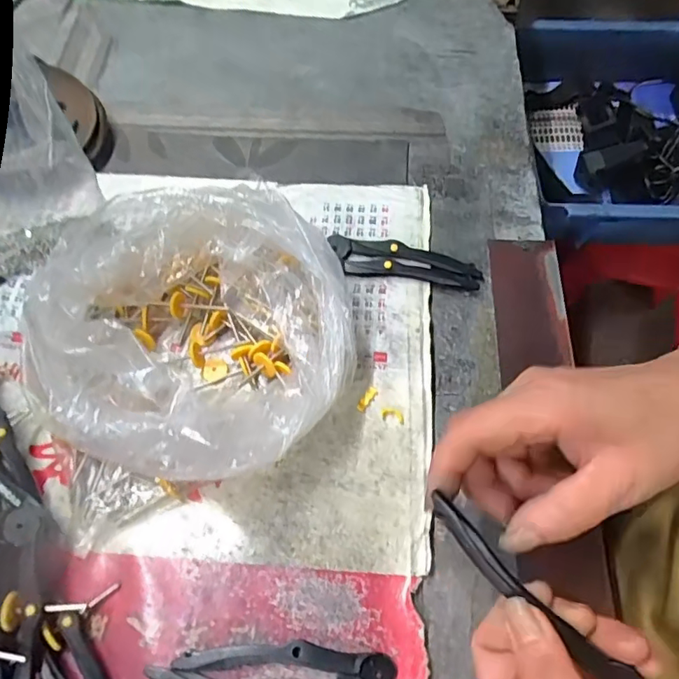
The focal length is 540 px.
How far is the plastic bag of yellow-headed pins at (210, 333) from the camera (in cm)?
32.6
